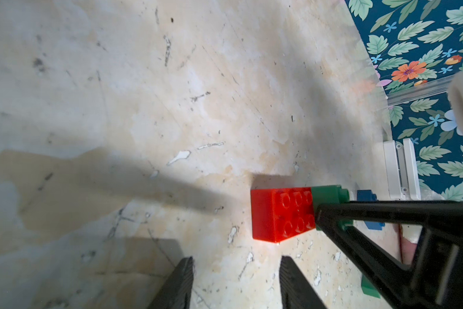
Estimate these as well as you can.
The approach depth from the fingertips to the red brick is about 35 mm.
With the gripper as reference, the red brick sits to the right.
